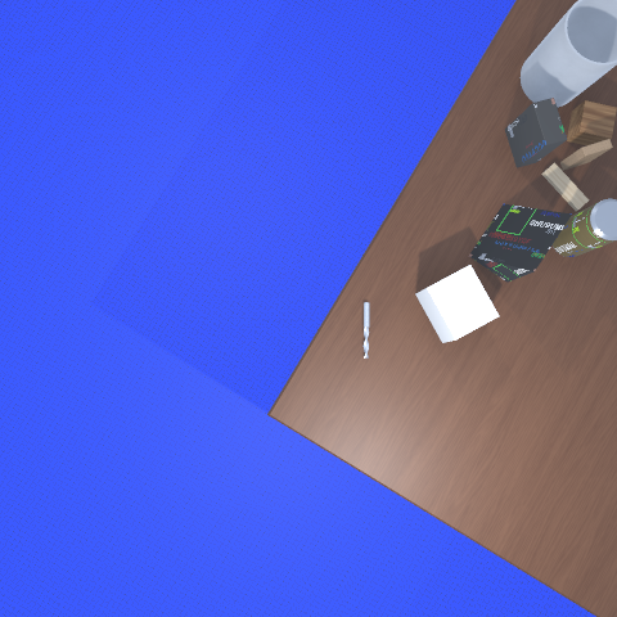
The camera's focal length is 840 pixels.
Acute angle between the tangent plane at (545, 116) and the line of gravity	89 degrees
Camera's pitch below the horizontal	81 degrees
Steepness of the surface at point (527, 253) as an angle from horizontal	58 degrees
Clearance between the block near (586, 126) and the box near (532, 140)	5.2 cm
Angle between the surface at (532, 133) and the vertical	0 degrees
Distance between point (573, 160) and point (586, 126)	4.9 cm
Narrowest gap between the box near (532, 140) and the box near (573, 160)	3.4 cm
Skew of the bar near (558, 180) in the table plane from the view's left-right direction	48 degrees
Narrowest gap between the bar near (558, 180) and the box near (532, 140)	1.7 cm
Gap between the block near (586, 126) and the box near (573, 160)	1.2 cm
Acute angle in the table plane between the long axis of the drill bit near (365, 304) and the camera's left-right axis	89 degrees
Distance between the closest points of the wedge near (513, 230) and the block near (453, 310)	2.8 cm
